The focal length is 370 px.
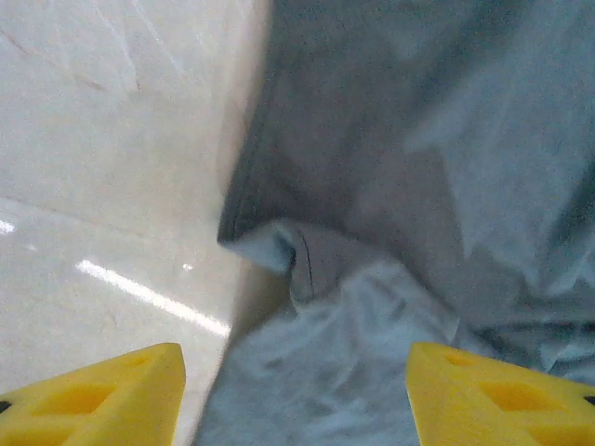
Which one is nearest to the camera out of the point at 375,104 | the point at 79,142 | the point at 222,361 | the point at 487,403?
the point at 487,403

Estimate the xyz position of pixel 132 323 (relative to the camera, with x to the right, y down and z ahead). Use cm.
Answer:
(-6.9, 4.3, 15.6)

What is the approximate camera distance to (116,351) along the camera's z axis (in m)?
0.159

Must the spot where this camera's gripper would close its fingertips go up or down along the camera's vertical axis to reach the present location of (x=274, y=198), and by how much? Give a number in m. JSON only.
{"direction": "up", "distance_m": 0.046}

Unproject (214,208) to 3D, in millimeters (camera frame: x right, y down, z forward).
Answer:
(-32, -6, 149)

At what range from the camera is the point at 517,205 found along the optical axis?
192 millimetres

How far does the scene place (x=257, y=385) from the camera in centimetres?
18.6

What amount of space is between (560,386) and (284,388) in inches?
5.79

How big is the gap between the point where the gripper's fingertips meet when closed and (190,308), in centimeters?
8.1

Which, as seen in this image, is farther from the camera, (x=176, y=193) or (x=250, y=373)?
(x=250, y=373)

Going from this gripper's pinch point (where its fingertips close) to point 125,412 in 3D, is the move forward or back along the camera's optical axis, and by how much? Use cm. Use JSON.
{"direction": "back", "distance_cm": 3.0}

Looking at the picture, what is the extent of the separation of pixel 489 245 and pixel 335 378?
0.362 feet

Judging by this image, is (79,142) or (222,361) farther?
(222,361)

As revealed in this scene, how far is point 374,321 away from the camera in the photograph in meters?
0.183

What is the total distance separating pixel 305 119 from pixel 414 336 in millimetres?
126

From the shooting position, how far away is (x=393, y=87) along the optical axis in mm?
151

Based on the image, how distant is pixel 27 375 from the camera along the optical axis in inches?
6.00

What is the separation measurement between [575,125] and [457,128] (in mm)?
71

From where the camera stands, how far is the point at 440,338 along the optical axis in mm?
199

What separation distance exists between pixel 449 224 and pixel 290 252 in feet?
0.288

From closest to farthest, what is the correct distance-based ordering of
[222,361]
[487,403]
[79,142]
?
[487,403]
[79,142]
[222,361]

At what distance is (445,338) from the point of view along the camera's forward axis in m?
0.201

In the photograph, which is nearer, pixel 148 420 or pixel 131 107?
pixel 148 420

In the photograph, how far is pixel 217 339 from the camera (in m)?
0.169

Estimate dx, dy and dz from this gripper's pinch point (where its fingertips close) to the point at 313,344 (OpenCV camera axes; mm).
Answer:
(10, 26, 93)

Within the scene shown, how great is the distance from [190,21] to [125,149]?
0.165 ft

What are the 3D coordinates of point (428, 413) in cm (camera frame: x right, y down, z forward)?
(3.0, 4.2, 8.1)
